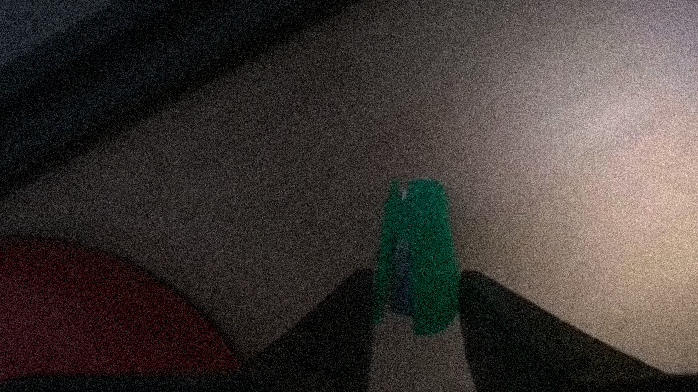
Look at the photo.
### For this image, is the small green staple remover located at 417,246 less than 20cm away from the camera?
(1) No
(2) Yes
(2)

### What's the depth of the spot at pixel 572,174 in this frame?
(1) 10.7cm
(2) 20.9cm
(1)

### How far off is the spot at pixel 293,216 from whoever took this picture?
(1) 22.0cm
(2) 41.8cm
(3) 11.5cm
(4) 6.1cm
(3)

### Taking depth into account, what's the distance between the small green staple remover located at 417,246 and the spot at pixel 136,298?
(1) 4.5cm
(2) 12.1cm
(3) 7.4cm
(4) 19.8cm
(3)

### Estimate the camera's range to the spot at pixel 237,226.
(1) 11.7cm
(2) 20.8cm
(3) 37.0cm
(1)

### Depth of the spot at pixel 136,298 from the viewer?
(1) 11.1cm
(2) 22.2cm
(1)

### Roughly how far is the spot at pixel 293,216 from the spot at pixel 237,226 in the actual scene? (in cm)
1.6cm

